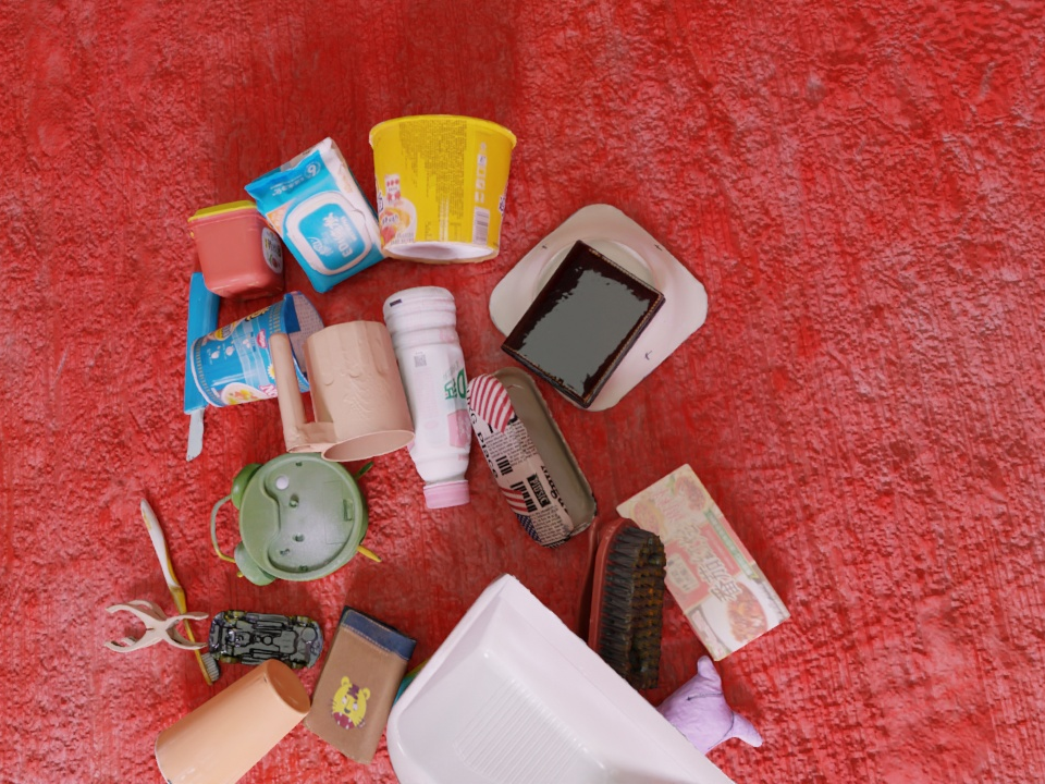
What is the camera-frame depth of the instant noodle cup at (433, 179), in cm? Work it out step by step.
Edges: (368, 142), (517, 142)
Physical size across the view ~ 13.6 cm
Size in pixels = 517 - 368 = 149 px
Focal length ~ 1000 px
Depth = focal length * physical size / size in pixels = 1000 * 13.6 / 149 = 91.3 cm
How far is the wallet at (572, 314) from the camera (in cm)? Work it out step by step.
Edges: (621, 268), (542, 379)
Physical size across the view ~ 12.0 cm
Size in pixels = sqrt((621 - 542)**2 + (379 - 268)**2) = 136 px
Depth = focal length * physical size / size in pixels = 1000 * 12.0 / 136 = 88.2 cm
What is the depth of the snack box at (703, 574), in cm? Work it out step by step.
Edges: (653, 483), (753, 640)
Physical size across the view ~ 15.9 cm
Size in pixels = sqrt((753 - 653)**2 + (640 - 483)**2) = 186 px
Depth = focal length * physical size / size in pixels = 1000 * 15.9 / 186 = 85.5 cm
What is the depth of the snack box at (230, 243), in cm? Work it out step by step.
Edges: (236, 201), (236, 297)
Physical size across the view ~ 9.4 cm
Size in pixels = 297 - 201 = 96 px
Depth = focal length * physical size / size in pixels = 1000 * 9.4 / 96 = 97.9 cm
